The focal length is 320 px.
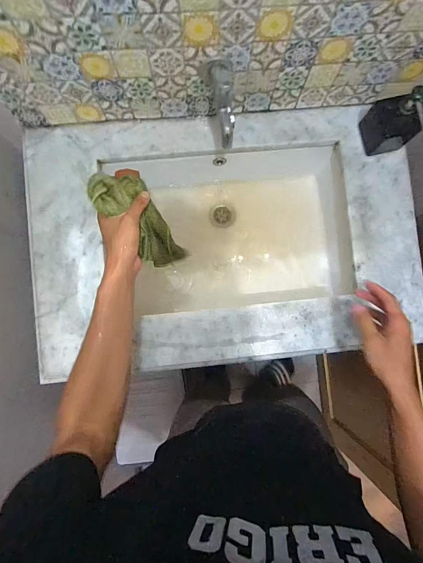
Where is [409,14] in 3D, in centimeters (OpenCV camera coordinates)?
(25.8, -34.7, 42.2)

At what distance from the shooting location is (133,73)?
19.36 inches

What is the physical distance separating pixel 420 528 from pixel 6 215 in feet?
2.529

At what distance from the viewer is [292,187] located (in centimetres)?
72.1

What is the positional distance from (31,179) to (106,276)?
0.271m

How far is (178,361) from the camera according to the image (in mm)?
555

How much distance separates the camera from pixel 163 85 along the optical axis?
20.40 inches

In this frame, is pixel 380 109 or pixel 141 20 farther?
pixel 380 109

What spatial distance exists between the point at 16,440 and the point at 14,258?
31.4 cm

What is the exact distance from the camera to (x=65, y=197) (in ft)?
1.906

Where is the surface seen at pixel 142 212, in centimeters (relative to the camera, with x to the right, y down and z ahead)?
(-10.5, -10.5, 49.5)

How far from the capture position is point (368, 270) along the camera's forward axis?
0.574 m

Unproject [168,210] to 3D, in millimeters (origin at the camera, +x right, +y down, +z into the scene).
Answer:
(-95, -158, 718)

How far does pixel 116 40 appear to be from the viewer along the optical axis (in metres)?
0.432

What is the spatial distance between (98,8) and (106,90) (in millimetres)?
139

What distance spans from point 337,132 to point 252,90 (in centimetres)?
17.6

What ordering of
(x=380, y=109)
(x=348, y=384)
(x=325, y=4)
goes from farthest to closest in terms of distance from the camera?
(x=348, y=384) > (x=380, y=109) > (x=325, y=4)

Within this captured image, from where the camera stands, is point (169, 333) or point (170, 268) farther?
point (170, 268)

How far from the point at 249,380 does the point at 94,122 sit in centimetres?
109.4

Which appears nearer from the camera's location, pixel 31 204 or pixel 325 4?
pixel 325 4

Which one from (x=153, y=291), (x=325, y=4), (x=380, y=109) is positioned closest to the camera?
(x=325, y=4)

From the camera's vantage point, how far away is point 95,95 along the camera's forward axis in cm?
53.1

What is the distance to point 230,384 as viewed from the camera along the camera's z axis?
1.341 metres
